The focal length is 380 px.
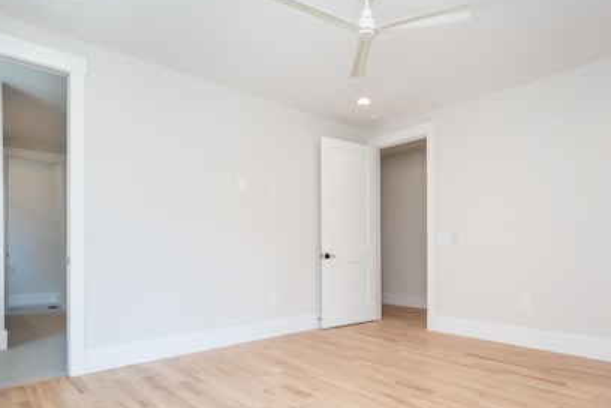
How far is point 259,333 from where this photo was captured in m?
4.23

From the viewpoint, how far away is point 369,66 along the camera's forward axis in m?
3.58

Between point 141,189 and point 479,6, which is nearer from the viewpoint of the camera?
point 479,6

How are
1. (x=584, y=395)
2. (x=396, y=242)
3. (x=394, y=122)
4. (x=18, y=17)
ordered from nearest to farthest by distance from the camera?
(x=584, y=395), (x=18, y=17), (x=394, y=122), (x=396, y=242)

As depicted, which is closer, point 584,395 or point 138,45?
point 584,395

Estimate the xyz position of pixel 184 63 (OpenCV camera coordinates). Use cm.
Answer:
(-106, -127, 384)

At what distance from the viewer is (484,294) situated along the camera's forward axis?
390 cm

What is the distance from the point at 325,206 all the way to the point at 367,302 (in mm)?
1473

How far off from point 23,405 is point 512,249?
14.0 feet

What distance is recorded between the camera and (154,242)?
373 cm

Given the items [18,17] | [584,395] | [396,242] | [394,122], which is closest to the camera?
[584,395]

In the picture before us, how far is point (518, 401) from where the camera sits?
222cm

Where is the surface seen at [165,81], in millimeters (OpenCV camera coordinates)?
(-1272, -1128, 3936)

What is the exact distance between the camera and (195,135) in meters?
4.06

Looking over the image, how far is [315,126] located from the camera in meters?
5.02

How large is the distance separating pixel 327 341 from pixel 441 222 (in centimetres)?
198

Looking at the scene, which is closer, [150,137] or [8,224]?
[150,137]

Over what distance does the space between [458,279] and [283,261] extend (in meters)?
2.10

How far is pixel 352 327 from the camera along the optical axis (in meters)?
4.67

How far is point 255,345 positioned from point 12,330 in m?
3.41

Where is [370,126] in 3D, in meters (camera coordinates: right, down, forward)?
(0.98, -1.09, 5.45)

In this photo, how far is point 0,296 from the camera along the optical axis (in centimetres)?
435

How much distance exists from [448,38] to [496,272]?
2408 mm
